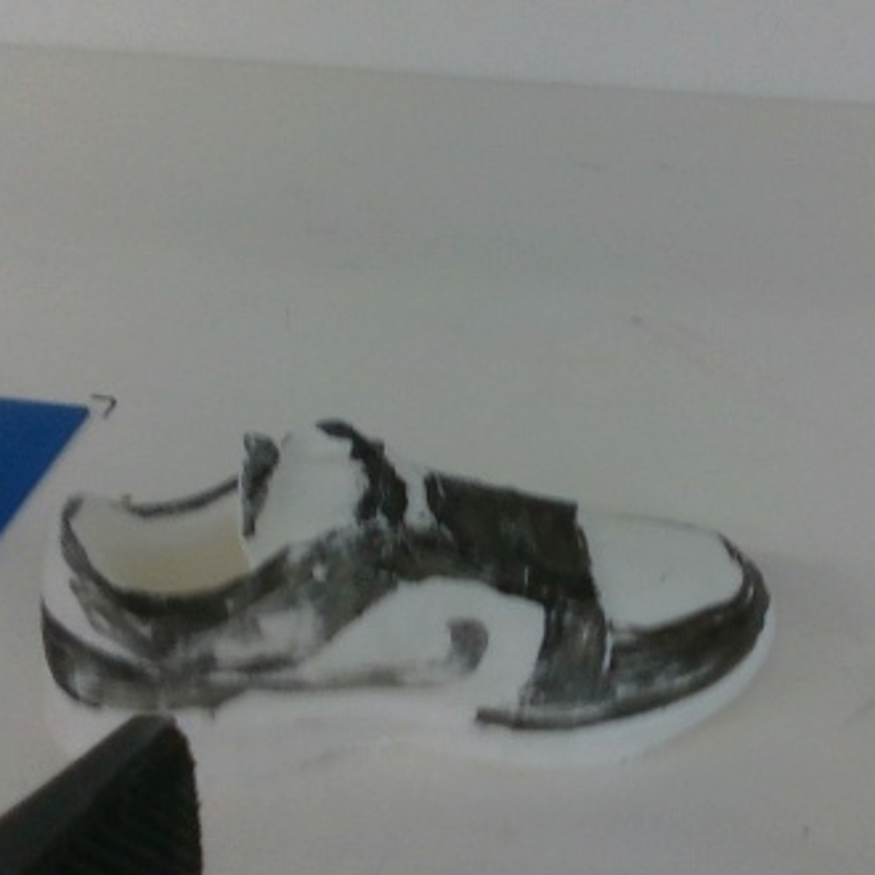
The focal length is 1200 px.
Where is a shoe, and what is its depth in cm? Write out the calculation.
Pixel: (372, 582)
Endpoints: (55, 550), (765, 611)
Apparent span = √((765 - 55)² + (611 - 550)²) = 713 px
Physical span ≈ 16.5 cm
Depth = focal length × physical span / apparent span = 1200 × 16.5 / 713 = 27.8 cm
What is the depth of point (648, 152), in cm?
53.7
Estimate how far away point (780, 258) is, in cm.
46.2
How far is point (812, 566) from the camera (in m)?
0.326
